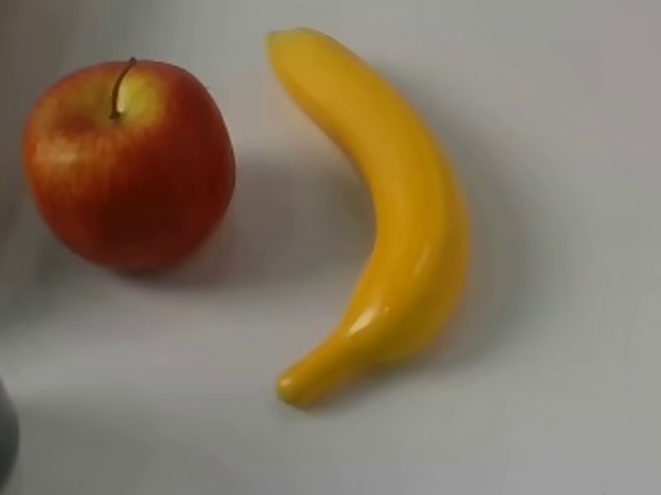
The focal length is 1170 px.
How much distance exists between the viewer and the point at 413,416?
425 mm

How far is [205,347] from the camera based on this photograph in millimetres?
450

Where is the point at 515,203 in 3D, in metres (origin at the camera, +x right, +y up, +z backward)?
(0.077, 0.018, -0.483)

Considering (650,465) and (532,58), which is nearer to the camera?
(650,465)

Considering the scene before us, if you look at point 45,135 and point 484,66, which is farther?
point 484,66

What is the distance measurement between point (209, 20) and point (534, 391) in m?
0.253

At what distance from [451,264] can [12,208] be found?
19.1 centimetres

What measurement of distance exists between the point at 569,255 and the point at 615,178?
46 millimetres

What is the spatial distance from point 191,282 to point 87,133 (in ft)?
0.241

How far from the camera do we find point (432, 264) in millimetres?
427

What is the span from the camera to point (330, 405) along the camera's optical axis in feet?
1.413

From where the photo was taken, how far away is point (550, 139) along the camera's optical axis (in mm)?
503

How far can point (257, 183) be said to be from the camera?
1.639 feet

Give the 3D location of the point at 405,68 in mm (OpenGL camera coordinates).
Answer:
(35, 83, -538)

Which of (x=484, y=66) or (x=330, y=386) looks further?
(x=484, y=66)

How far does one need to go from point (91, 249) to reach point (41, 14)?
0.585ft

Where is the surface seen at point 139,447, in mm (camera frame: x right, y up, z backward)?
(-67, -71, -427)

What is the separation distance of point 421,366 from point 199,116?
0.126 metres

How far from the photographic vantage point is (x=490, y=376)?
43.3 centimetres

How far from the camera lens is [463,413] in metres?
0.424

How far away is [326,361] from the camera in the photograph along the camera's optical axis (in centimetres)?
42.4
